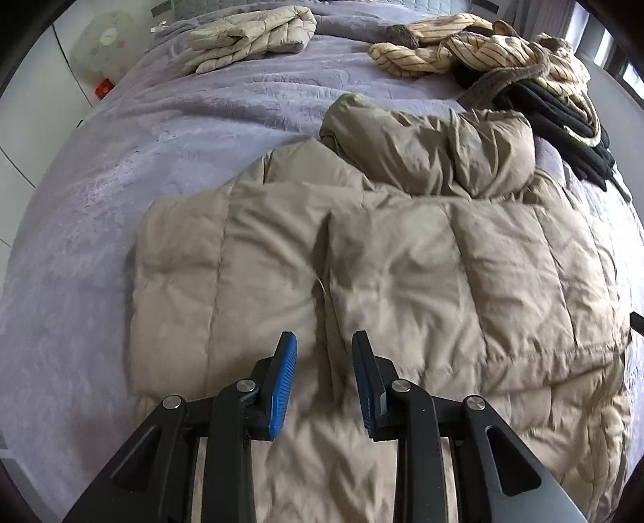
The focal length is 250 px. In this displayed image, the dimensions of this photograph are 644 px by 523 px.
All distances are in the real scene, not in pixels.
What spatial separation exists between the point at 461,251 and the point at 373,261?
0.061 metres

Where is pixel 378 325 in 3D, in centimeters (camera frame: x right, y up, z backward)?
(2.9, -2.8, -13.2)

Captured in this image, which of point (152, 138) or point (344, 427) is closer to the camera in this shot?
point (344, 427)

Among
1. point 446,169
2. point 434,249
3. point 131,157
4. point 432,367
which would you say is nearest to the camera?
point 432,367

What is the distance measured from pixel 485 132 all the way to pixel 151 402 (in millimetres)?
365

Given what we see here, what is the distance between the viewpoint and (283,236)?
0.156 meters

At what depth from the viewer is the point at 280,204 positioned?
16.2 cm

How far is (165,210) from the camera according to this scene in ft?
0.553

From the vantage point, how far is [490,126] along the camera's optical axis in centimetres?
16.9

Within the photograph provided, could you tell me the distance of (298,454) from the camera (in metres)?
0.121

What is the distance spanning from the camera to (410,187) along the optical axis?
186 mm

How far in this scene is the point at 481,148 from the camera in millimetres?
170

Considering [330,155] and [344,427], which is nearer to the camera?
[344,427]

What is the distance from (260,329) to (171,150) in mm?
293

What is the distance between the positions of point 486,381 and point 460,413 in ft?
0.254

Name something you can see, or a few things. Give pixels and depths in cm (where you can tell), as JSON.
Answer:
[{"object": "folded cream quilted garment", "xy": [250, 38]}, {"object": "bunched sleeve", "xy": [442, 148], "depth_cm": 17.8}]

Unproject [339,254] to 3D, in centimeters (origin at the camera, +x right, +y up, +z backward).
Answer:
(0.9, 1.2, -15.0)

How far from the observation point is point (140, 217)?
0.221 m
